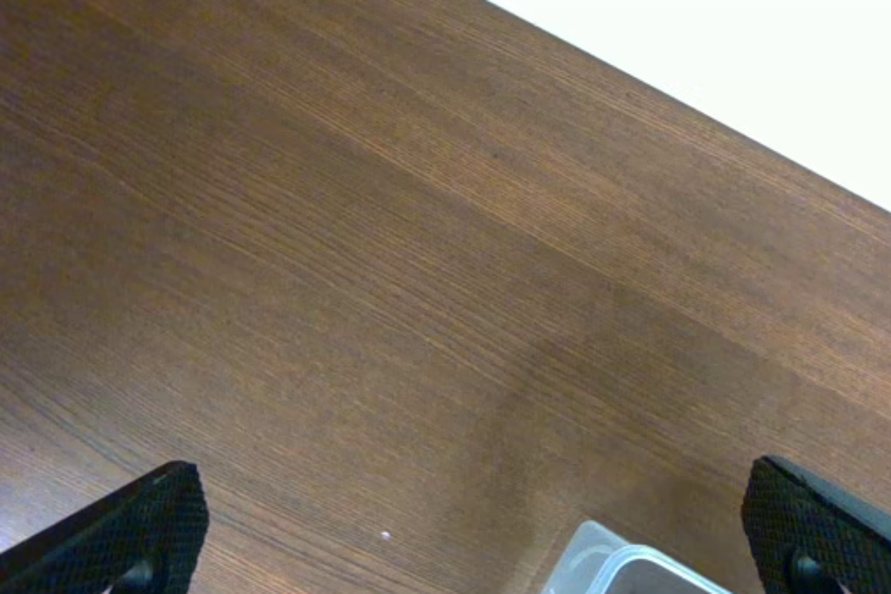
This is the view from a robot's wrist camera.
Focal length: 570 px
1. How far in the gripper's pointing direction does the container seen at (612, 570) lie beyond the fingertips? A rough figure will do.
Around 125 mm to go.
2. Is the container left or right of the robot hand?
Going by the photo, right.
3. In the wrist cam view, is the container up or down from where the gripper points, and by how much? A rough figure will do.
183 mm down in the tool frame.
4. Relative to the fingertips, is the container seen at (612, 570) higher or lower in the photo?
In the photo, the container seen at (612, 570) appears lower than the fingertips.
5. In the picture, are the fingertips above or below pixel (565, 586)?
In the picture, the fingertips are above pixel (565, 586).
